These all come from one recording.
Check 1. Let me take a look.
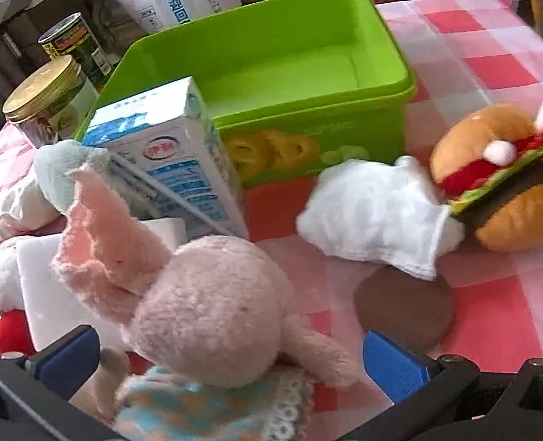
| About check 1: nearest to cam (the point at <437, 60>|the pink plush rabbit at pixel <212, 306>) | the pink plush rabbit at pixel <212, 306> |
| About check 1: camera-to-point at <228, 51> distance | 39.7 centimeters |
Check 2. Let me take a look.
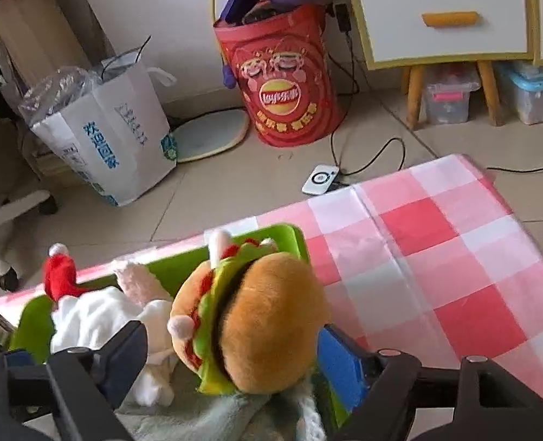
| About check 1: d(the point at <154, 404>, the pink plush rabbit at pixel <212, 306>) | 4.9 centimeters |
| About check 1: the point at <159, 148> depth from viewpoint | 19.8 centimeters |
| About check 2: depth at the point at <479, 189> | 34.7 centimeters |
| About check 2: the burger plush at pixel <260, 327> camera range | 16.8 centimeters |
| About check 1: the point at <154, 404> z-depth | 14.6 centimeters |
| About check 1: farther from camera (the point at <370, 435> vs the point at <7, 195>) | the point at <7, 195> |
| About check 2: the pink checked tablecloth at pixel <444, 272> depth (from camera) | 29.4 centimeters |
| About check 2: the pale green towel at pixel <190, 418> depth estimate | 18.1 centimeters |
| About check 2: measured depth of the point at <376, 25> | 74.3 centimeters |
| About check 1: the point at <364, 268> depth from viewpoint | 22.1 centimeters |
